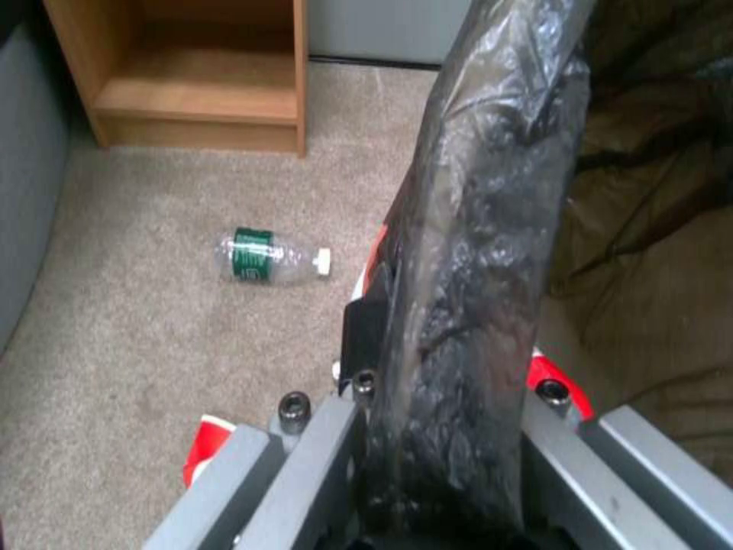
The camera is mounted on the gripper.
**How far from pixel (x=108, y=309) is pixel (x=17, y=283)? [centimetres] A rough figure will do.**
12 cm

**Relative to the camera, is pixel (x=181, y=296) farther off than pixel (x=143, y=396)?**
yes

**How far is pixel (x=17, y=283) from where the picture was taken? [centimetres] A rough figure will do.**
51 cm

